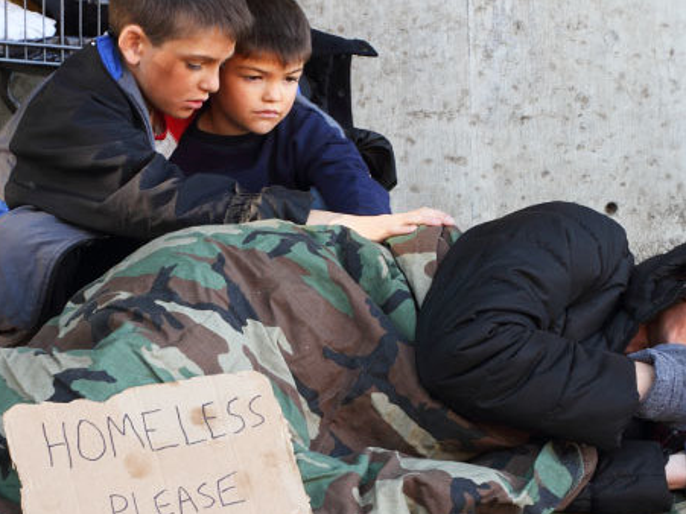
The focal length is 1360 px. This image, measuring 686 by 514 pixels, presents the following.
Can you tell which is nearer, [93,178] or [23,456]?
[23,456]

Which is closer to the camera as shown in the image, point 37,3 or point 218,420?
point 218,420

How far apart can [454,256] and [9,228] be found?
0.94 metres

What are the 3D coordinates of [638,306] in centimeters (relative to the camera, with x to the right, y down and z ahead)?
(52, 9, 241)

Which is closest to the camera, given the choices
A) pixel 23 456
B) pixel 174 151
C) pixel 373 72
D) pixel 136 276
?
pixel 23 456

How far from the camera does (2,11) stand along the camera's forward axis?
326cm

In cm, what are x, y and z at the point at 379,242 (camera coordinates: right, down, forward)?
(7, -3, 261)

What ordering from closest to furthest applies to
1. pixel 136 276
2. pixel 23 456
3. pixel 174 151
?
pixel 23 456 < pixel 136 276 < pixel 174 151

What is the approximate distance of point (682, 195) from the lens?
4.56 m

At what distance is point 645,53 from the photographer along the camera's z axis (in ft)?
14.6

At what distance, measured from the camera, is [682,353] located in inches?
89.7

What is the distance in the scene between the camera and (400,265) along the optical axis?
2488 mm

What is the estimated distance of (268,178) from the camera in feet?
10.4

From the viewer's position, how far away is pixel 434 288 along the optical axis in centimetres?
235

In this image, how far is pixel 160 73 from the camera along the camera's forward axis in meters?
2.85

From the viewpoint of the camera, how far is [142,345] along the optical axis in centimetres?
212

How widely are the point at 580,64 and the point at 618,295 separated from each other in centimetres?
213

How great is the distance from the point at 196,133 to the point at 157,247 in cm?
79

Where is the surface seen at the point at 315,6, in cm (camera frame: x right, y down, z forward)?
(-9, -77, 421)

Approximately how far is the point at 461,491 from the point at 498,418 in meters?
0.19

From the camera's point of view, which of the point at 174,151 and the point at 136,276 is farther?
the point at 174,151

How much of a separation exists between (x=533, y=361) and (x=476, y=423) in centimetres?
20

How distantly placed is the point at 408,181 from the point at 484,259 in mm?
2078
